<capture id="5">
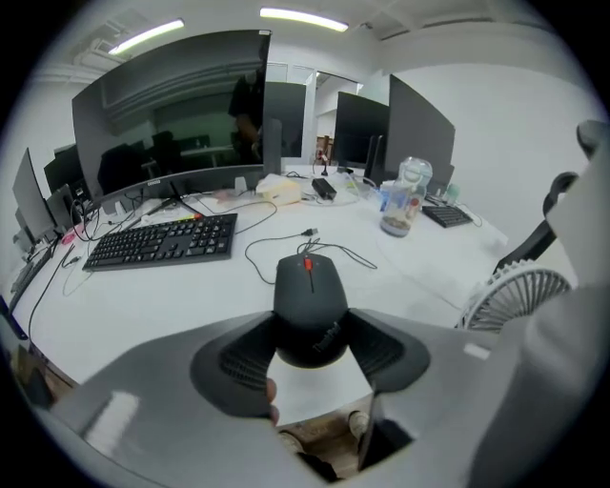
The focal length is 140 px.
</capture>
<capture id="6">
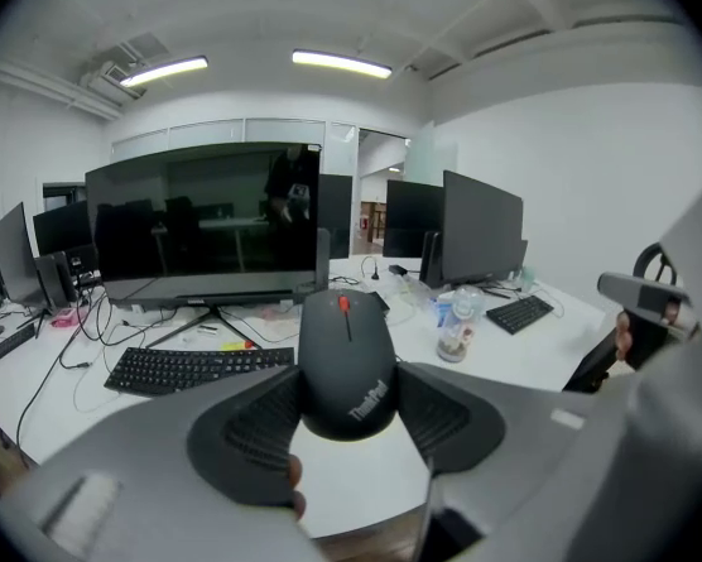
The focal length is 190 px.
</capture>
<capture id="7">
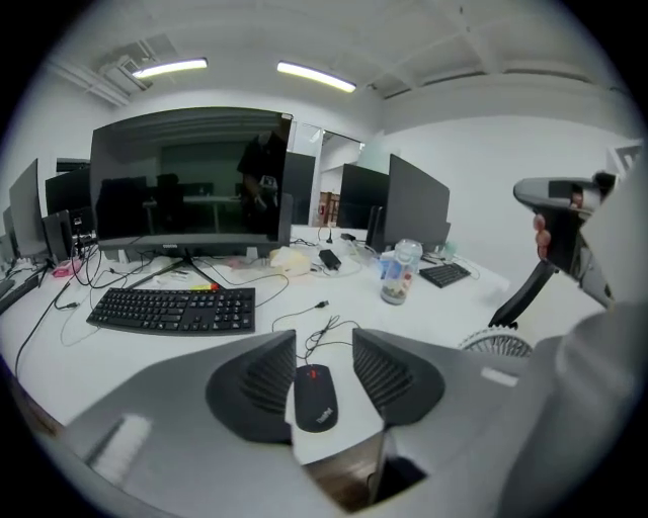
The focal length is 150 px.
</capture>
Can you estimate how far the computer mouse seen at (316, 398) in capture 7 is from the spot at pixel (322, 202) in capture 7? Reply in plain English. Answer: The Euclidean distance from the spot at pixel (322, 202) in capture 7 to the computer mouse seen at (316, 398) in capture 7 measures 350.1 cm.
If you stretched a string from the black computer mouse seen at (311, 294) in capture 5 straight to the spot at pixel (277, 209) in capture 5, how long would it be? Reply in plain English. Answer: The straight-line distance between the black computer mouse seen at (311, 294) in capture 5 and the spot at pixel (277, 209) in capture 5 is 32.2 cm.
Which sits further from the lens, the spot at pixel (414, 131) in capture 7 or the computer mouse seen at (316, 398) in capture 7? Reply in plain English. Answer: For the computer mouse seen at (316, 398) in capture 7 versus the spot at pixel (414, 131) in capture 7, the deeper object is the spot at pixel (414, 131) in capture 7.
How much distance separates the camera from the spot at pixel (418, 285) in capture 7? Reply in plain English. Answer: The picture puts the spot at pixel (418, 285) in capture 7 at a depth of 52.5 cm.
